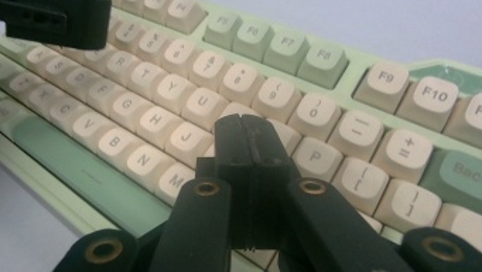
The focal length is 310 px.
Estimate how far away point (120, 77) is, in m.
0.16
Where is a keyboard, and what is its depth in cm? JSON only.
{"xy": [92, 119], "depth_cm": 15.0}
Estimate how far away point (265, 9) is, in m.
0.22
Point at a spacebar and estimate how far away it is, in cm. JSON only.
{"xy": [120, 199], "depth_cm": 12.8}
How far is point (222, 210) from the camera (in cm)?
6.4
